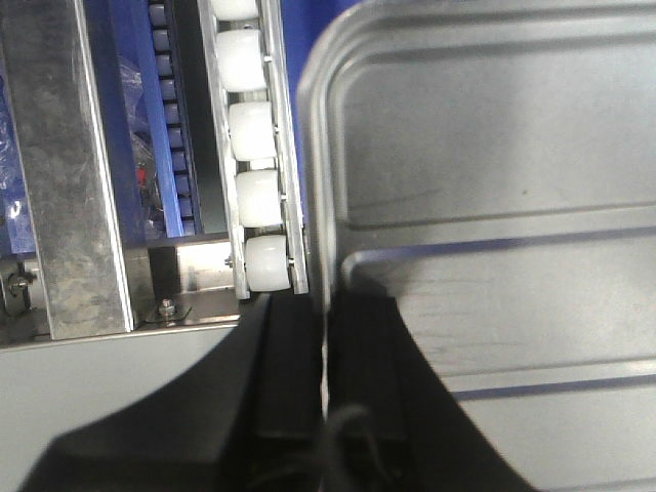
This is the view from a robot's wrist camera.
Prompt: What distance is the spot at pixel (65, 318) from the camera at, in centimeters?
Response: It's roughly 25.7 centimeters from the lens.

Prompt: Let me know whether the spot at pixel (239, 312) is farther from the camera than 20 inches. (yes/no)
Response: No.

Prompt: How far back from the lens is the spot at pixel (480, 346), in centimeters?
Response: Roughly 13.2 centimeters from the viewpoint.

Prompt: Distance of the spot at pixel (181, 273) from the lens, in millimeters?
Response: Approximately 296 millimeters.

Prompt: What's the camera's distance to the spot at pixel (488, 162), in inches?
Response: I'd estimate 4.6 inches.

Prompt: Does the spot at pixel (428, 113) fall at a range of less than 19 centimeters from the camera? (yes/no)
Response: Yes.

